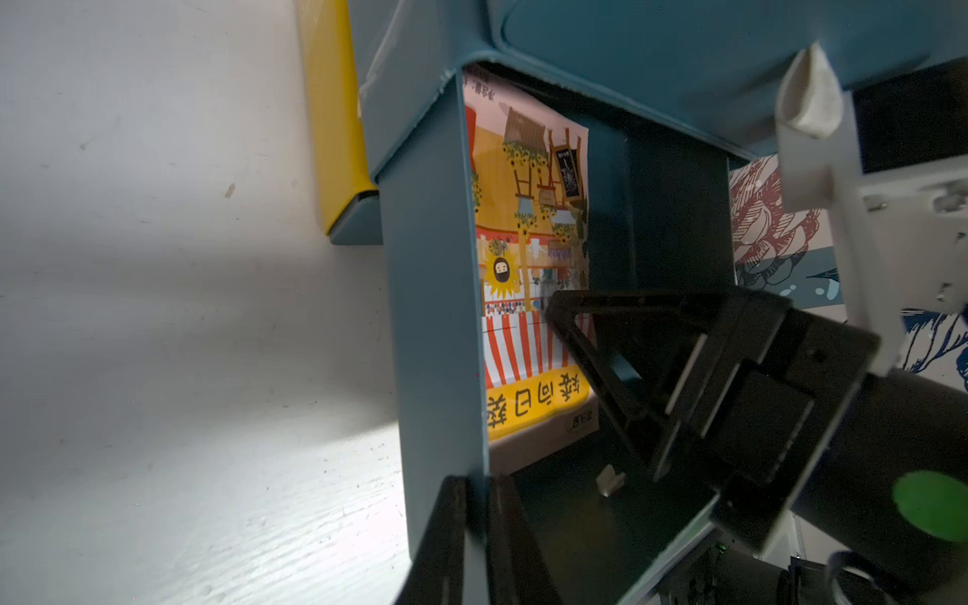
1. pointing at the cream-orange striped seed bag at x=530, y=262: required horizontal and vertical move
Right: 2.4 cm, up: 2.9 cm.
2. what's the forward distance to the cream-orange striped seed bag at x=530, y=262 from the fingertips along the gripper's axis
8.8 cm.
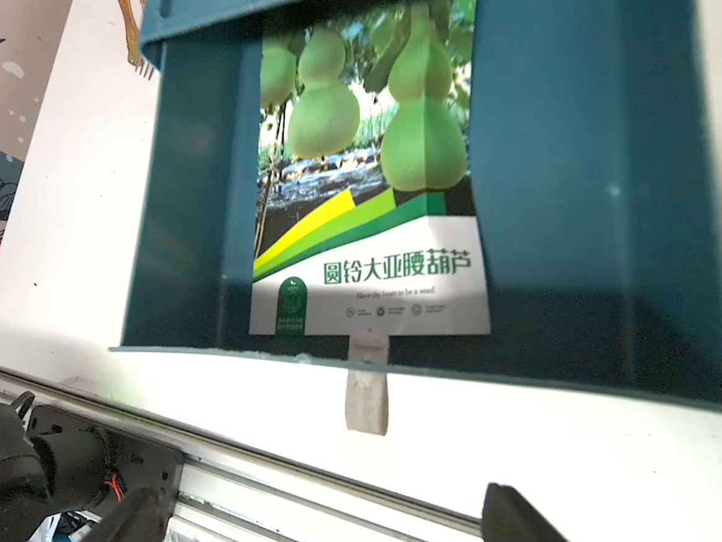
3. pointing at the rail at x=366, y=512: required horizontal and vertical move
Right: 3.5 cm, down: 20.2 cm.
4. what's the forward distance to the rail at x=366, y=512 from the fingertips along the gripper's axis
14.1 cm.
